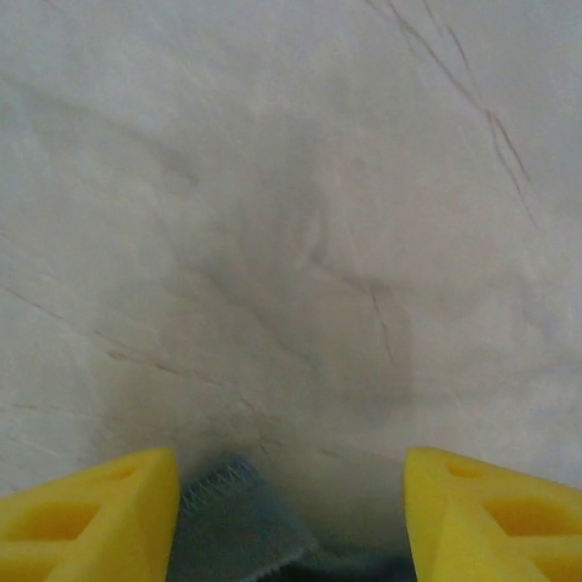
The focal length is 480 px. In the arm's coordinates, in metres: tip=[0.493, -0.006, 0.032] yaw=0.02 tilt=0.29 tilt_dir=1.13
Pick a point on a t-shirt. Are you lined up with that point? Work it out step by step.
T-shirt: pixel (230, 515)
Going straight down, the gripper lands at: (291, 438)
Error right in the picture ≈ -0.014 m
Error up in the picture ≈ -0.015 m
Picture right, in the arm's axes = (cos(yaw), sin(yaw)) = (cos(0.02), sin(0.02)) = (1.000, 0.020)
Picture up, in the arm's axes = (-sin(yaw), cos(yaw)) = (-0.020, 1.000)
Move = error right * picture right + error up * picture up = -0.014 * (1.000, 0.020) + (-0.015) * (-0.020, 1.000) = (-0.014, -0.015) m
Target = tip + move = (0.493, -0.006) + (-0.014, -0.015) = (0.479, -0.021) m
Distance to move = sqrt((-0.014)^2 + (-0.015)^2) = 0.021 m
Lined up (within 0.02 m)? 0.021 >= 0.02, so no
